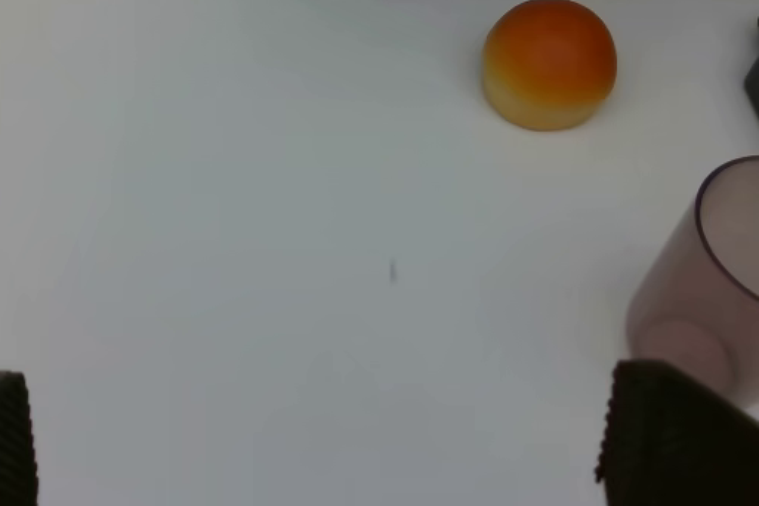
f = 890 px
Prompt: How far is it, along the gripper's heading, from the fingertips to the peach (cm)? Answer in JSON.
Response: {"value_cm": 32.4}

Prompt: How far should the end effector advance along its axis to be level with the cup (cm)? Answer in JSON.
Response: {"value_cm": 16.9}

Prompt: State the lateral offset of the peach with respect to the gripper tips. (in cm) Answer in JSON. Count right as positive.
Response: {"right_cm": 12.4}

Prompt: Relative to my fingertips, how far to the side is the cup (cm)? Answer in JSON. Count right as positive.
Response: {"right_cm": 13.9}

